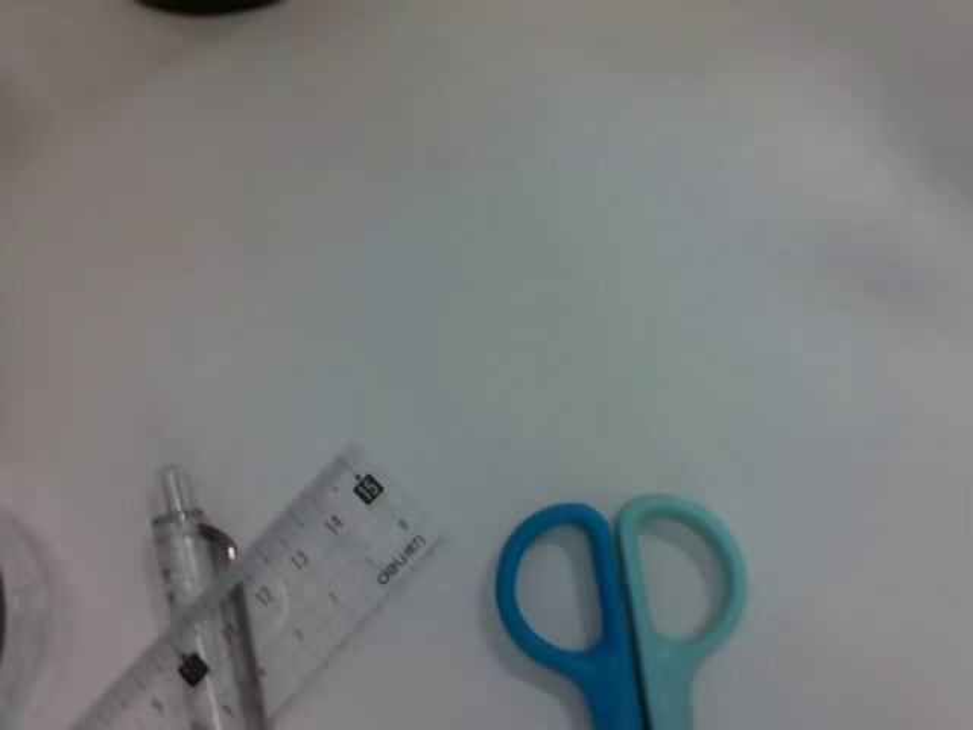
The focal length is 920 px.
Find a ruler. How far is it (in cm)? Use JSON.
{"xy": [350, 540], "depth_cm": 20.6}
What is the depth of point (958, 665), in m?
0.197
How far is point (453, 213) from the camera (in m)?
0.226
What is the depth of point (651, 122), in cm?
23.2
